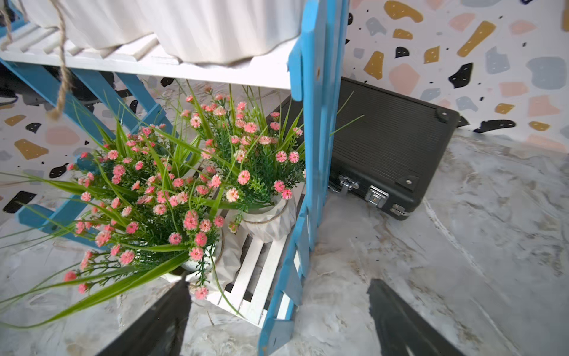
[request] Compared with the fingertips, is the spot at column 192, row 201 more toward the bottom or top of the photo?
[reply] Top.
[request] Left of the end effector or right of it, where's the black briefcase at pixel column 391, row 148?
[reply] Right.
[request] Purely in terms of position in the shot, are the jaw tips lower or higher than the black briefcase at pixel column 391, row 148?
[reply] Lower.
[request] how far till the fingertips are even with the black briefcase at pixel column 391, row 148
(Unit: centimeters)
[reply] 24.5 cm.
